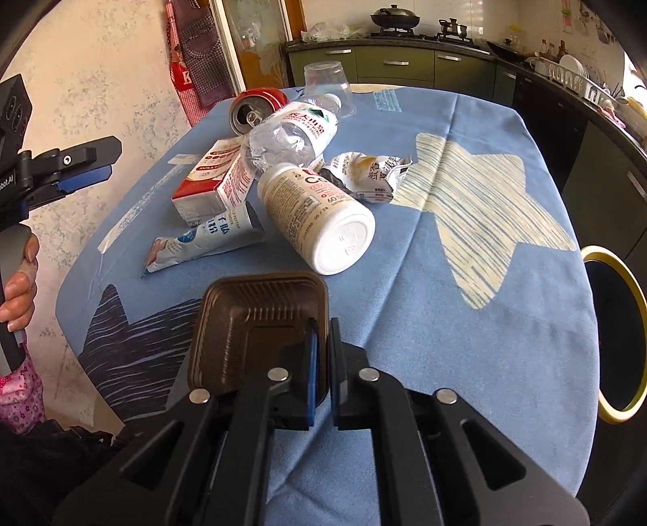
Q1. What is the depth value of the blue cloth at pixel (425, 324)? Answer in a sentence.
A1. Seen from the camera, the blue cloth at pixel (425, 324) lies at a depth of 12.6 centimeters.

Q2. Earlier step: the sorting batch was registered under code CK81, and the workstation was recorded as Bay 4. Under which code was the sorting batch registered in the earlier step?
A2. The sorting batch was registered under code CK81.

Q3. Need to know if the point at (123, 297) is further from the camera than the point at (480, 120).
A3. No

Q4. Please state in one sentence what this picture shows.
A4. The picture shows a gripper reaching towards an assortment of empty packaging and containers on a cloth-covered table in a kitchen.

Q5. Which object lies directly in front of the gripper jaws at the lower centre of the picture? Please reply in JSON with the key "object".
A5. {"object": "brown plastic tray"}

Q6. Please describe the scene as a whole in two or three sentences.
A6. A table covered with a blue patterned cloth holds a group of items, including a clear plastic bottle, a white container, a red and white box, a can and a brown tray. Dark gripper jaws extend from the bottom edge, and a hand holding another gripping device is visible on the left. Behind the table is a kitchen with green cabinets, a dark countertop and cookware on a stove.

